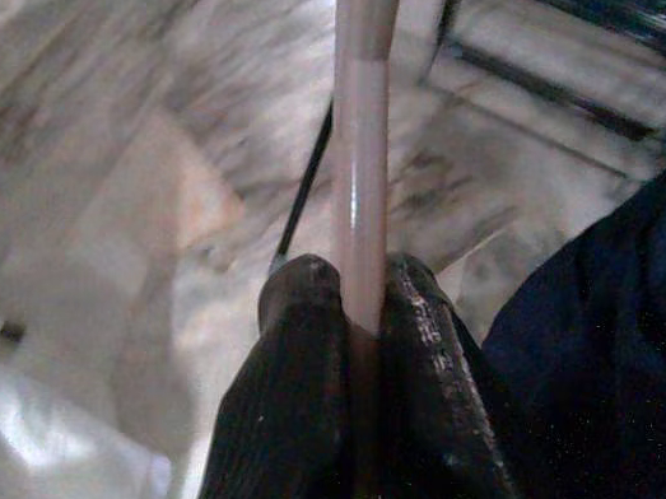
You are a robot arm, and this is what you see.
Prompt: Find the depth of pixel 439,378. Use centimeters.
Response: 6.2 cm.

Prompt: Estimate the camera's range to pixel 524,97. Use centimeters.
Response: 108.9 cm.

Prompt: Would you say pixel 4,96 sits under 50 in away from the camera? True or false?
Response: True.

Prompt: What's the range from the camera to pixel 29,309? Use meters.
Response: 0.768 m.

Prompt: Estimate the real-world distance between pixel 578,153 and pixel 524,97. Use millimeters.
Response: 166 mm.

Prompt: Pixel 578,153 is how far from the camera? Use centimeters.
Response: 102.7 cm.

